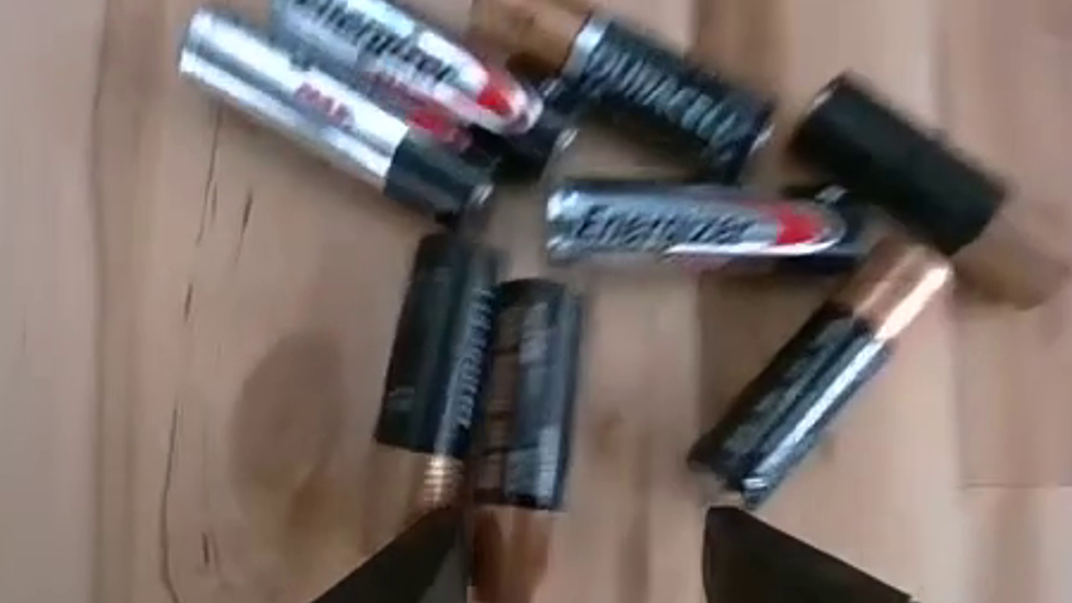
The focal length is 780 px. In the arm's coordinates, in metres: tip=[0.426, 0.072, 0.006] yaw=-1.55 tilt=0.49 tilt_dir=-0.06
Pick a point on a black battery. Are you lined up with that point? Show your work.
Black battery: pixel (515, 430)
Spot straight below the gripper: (588, 536)
Gap right in the picture: about -0.012 m
Gap up in the picture: about 0.016 m
Picture right, in the arm's axes = (cos(yaw), sin(yaw)) = (cos(-1.55), sin(-1.55)) = (0.021, -1.000)
Picture up, in the arm's axes = (-sin(yaw), cos(yaw)) = (1.000, 0.021)
Move = gap right * picture right + gap up * picture up = -0.012 * (0.021, -1.000) + 0.016 * (1.000, 0.021) = (0.016, 0.012) m
Target = tip + move = (0.426, 0.072) + (0.016, 0.012) = (0.442, 0.084) m
Length of the move = sqrt(0.016^2 + 0.012^2) = 0.02000 m
Lined up (within 0.02 m)? 0.02000 >= 0.02, so no
